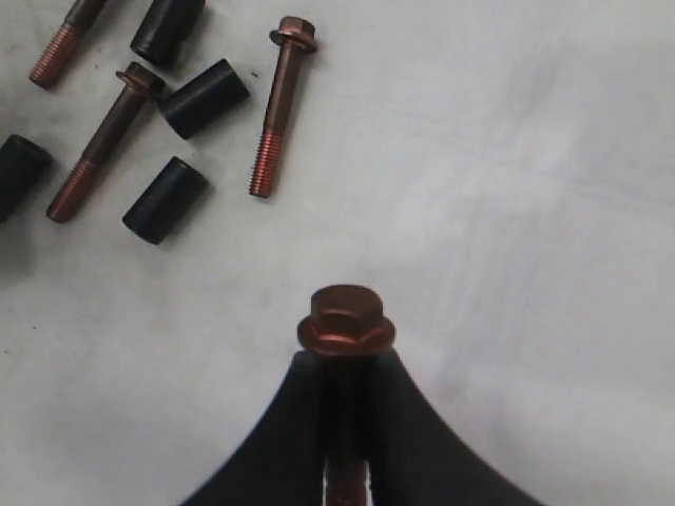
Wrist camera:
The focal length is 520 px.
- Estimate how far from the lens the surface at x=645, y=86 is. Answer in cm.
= 20.3
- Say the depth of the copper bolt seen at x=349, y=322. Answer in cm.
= 9.8
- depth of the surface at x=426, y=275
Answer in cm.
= 20.9
